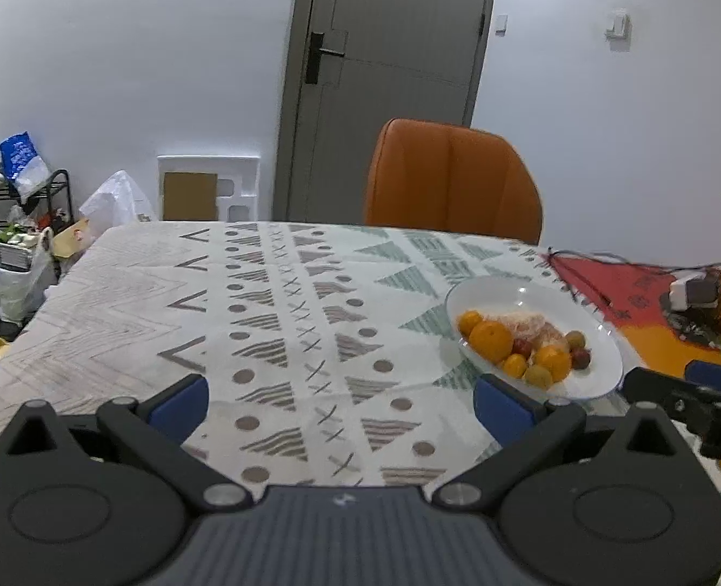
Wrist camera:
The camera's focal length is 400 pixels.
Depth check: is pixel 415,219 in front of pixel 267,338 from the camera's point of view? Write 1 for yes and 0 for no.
0
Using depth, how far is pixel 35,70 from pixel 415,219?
approx. 178.2 centimeters
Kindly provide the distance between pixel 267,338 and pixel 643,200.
approx. 106.2 centimeters
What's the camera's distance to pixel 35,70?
approx. 112.8 centimeters
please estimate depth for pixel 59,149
approx. 136.1 centimeters
